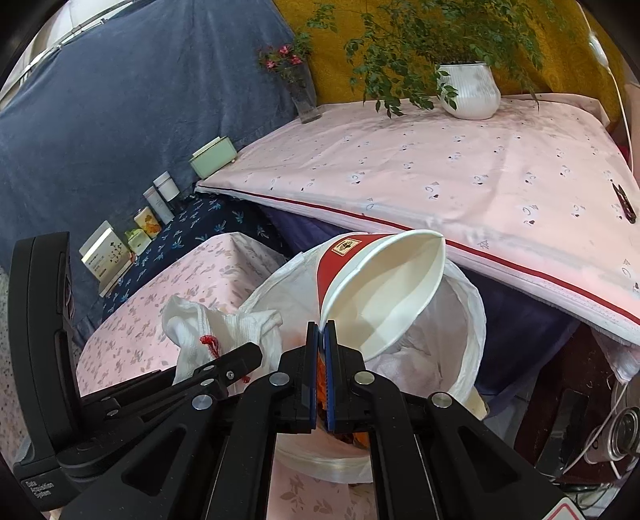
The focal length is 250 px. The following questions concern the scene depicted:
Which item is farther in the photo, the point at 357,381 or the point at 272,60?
the point at 272,60

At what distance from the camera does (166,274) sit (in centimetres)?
49.9

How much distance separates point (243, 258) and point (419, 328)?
1.128 ft

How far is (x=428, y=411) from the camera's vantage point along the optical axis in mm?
63

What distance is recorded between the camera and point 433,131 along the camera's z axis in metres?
0.42

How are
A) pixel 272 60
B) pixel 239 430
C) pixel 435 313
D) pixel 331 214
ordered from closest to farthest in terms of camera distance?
pixel 239 430
pixel 435 313
pixel 331 214
pixel 272 60

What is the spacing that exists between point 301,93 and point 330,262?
3.601 ft

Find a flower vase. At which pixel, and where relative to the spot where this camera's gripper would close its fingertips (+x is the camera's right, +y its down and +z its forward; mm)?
[304, 100], offset (-77, -786, 791)

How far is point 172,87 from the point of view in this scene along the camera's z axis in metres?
0.72

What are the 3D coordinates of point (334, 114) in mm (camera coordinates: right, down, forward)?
(52, -639, 885)

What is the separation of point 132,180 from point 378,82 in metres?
1.03

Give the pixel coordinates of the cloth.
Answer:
(224, 324)

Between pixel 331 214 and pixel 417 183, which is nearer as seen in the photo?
pixel 417 183

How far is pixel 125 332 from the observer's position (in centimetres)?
41.0

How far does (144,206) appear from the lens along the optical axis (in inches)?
35.03

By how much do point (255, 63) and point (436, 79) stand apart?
91.7cm

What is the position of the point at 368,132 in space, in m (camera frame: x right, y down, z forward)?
(0.114, -0.331, 0.530)

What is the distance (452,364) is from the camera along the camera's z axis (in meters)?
0.24

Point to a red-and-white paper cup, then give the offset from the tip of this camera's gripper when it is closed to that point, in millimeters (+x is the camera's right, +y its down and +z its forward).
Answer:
(384, 296), offset (39, -19, 27)

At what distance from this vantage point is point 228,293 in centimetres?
35.1
